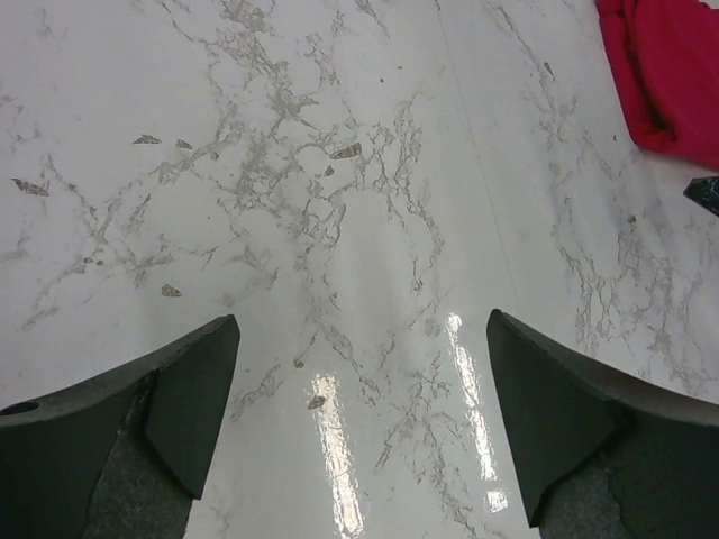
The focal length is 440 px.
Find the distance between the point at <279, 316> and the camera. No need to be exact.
0.26 meters

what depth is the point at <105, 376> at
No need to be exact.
0.10 meters

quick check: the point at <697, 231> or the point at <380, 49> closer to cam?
The point at <380, 49>

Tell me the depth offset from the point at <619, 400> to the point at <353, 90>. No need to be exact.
0.24 meters

